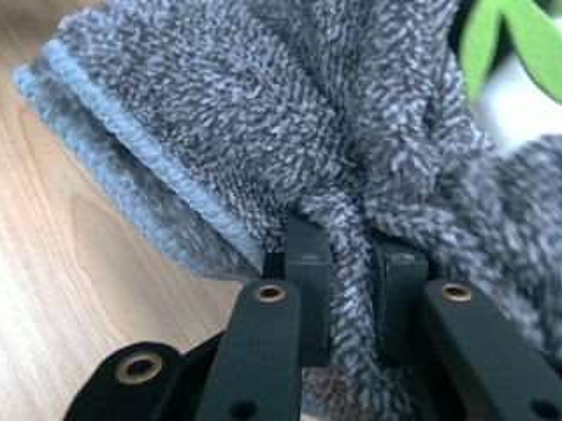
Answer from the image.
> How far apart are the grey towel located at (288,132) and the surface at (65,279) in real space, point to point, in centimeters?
13.3 cm.
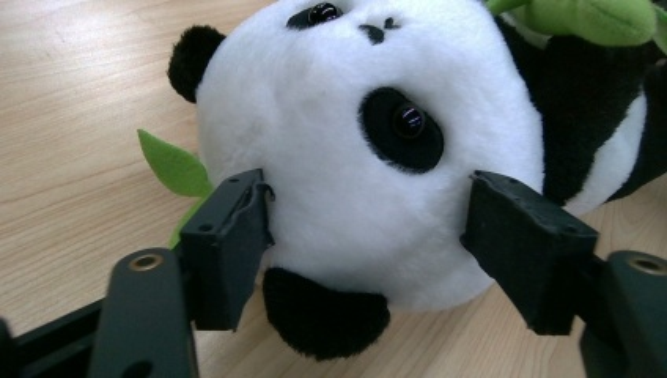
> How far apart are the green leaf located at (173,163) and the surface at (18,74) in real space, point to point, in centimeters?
12.4 cm.
